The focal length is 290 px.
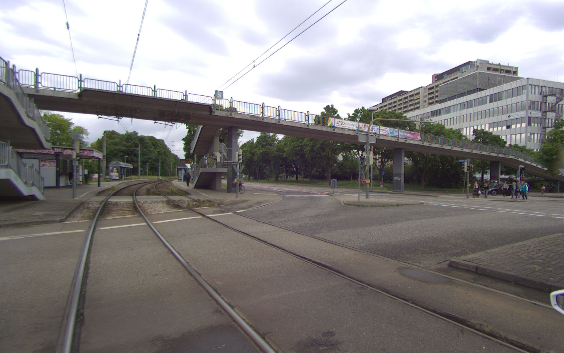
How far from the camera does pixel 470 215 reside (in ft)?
34.8

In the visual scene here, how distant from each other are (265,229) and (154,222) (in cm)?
365

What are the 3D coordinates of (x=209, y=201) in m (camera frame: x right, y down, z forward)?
(-4.09, 1.18, 15.79)

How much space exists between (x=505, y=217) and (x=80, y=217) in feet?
49.6

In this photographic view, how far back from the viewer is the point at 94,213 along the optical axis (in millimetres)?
11189

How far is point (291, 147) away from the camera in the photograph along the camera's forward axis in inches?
2629

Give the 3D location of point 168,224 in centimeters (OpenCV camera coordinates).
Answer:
(-347, 133, 869)

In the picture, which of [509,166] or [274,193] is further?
[509,166]

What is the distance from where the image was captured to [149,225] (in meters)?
8.64

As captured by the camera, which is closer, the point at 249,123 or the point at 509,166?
the point at 249,123

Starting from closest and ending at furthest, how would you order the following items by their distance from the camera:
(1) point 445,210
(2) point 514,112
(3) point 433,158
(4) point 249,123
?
1. (1) point 445,210
2. (4) point 249,123
3. (3) point 433,158
4. (2) point 514,112

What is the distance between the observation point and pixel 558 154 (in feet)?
104

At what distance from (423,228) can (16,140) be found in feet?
59.0

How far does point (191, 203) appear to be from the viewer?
601 inches

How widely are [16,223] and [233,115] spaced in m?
15.3

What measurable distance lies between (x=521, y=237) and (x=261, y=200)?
459 inches

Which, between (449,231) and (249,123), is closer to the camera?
(449,231)

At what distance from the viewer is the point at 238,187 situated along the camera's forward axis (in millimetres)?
22808

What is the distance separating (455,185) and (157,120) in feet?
168

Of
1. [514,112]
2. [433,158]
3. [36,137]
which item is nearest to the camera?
[36,137]

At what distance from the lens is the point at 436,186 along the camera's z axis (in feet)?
165

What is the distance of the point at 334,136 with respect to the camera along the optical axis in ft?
91.8

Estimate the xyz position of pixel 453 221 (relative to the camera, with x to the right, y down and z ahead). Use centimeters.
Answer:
(536, 131, 916)
